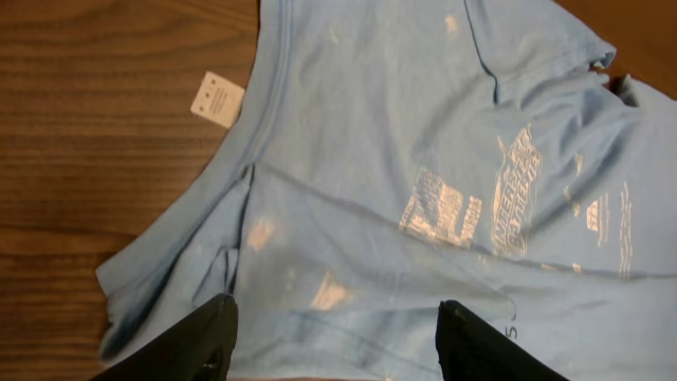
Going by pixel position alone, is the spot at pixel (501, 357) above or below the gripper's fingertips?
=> below
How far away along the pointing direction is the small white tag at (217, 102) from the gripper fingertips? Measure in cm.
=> 12.9 centimeters
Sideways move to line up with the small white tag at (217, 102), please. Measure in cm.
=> left: 7.0 centimeters
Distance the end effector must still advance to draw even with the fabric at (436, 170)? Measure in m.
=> 0.175 meters
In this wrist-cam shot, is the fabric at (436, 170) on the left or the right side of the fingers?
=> right
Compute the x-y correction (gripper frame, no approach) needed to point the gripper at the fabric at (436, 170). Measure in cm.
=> right: 7.5 centimeters; down: 3.0 centimeters
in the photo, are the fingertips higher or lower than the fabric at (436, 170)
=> lower
